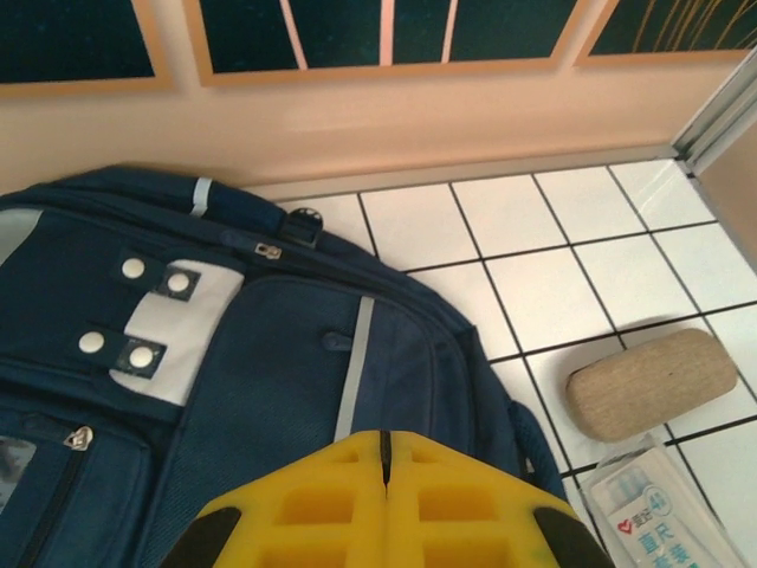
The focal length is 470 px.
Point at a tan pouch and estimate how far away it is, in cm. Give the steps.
Location: (651, 385)
Endpoints: (634, 347), (666, 421)
Size in pixels = sqrt((666 - 634)^2 + (421 - 347)^2) = 81 px
True size ≈ 6.1 cm
Depth = focal length * true size / size in pixels = 470 * 6.1 / 81 = 35.4 cm
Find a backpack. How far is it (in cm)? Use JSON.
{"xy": [237, 391], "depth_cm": 30.0}
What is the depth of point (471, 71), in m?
0.424
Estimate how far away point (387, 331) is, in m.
0.329
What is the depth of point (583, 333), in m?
0.426
